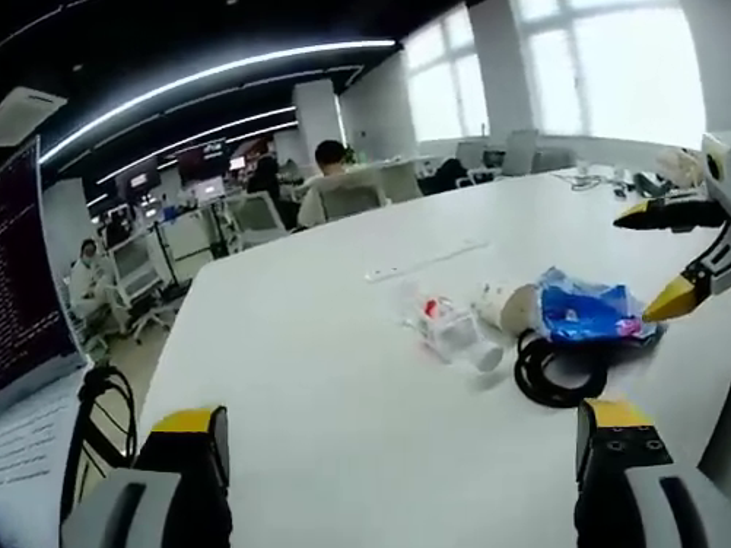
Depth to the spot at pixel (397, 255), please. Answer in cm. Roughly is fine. 70 centimetres
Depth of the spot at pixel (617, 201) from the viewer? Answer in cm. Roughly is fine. 77 centimetres
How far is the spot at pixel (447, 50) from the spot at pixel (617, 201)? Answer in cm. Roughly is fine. 355 centimetres
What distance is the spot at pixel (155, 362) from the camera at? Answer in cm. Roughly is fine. 191 centimetres
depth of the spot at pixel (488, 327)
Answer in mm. 389 millimetres
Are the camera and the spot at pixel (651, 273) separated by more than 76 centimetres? no
